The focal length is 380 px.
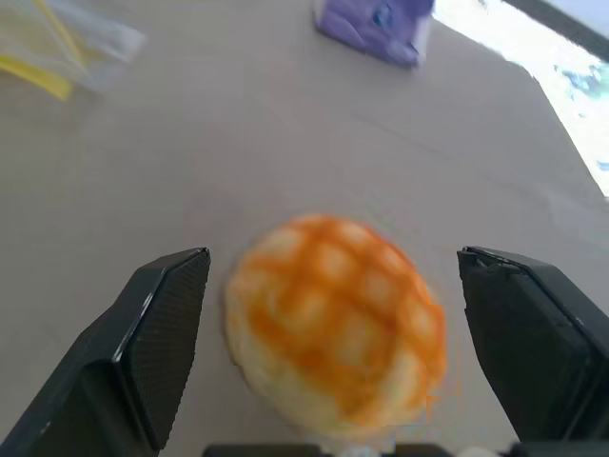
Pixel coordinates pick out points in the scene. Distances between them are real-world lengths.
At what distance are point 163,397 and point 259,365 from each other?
0.071 meters

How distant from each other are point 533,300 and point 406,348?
0.274 feet

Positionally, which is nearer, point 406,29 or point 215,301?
point 215,301

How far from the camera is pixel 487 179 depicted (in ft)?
1.083

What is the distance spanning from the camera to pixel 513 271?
0.076m

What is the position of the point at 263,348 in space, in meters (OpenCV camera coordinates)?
(-0.014, 0.044, 0.138)

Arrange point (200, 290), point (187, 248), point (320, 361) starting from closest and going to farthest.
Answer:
1. point (200, 290)
2. point (320, 361)
3. point (187, 248)

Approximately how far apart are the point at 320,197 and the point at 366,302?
9.5 cm

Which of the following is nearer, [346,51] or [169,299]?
[169,299]

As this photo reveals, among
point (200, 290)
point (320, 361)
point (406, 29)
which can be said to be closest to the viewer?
point (200, 290)

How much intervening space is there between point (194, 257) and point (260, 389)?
73mm

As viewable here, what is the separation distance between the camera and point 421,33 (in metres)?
0.376

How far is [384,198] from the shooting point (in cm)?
25.5

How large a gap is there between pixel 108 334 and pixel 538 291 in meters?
0.077

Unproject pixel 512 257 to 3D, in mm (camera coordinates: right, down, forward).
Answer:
(47, 6, 83)

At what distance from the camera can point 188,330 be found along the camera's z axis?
0.086 metres

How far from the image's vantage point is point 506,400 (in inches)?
3.02

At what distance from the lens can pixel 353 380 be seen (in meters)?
0.133

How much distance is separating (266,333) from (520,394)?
3.39 inches

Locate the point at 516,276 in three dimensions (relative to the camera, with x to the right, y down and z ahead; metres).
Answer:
(0.043, 0.009, 0.075)

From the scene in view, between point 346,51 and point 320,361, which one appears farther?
point 346,51

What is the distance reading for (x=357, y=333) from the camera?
0.141 metres

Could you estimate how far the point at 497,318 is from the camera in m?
0.081
